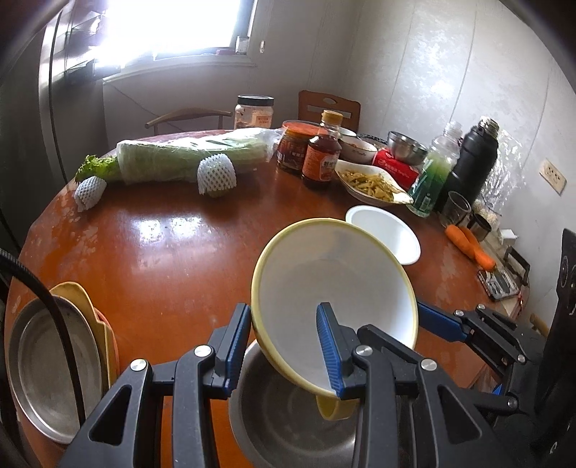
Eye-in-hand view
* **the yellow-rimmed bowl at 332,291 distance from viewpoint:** 6.1 in.
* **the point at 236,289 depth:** 9.1 in.
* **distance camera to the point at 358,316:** 5.9 in.
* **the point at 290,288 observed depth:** 5.5 in.
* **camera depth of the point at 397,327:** 5.1 in.
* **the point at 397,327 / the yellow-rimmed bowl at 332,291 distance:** 2.1 in.
